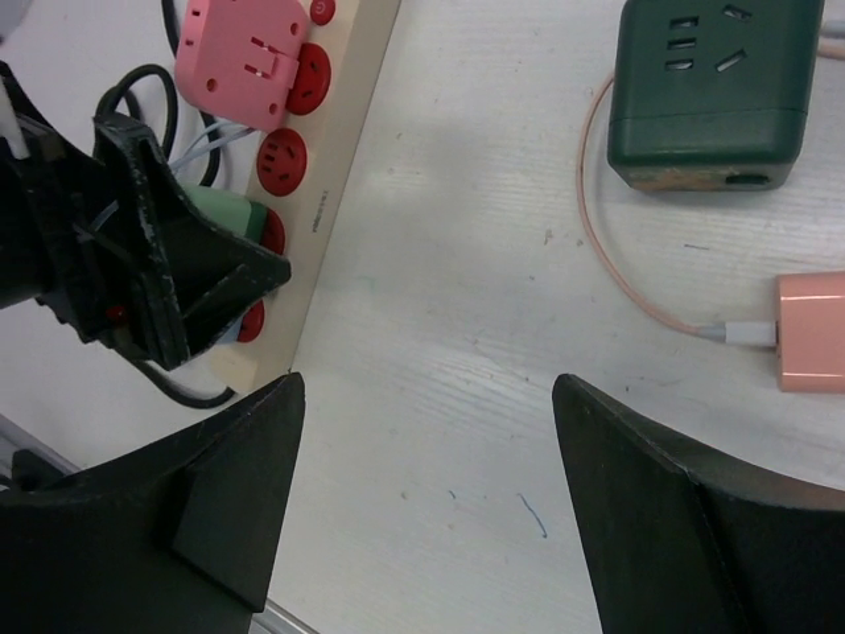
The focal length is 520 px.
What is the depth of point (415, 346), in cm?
28.0
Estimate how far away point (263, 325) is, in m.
0.30
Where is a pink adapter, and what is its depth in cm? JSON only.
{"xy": [239, 45], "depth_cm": 23.6}
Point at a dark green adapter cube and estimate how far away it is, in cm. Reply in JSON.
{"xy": [714, 73], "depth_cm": 15.6}
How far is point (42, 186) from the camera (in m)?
0.17
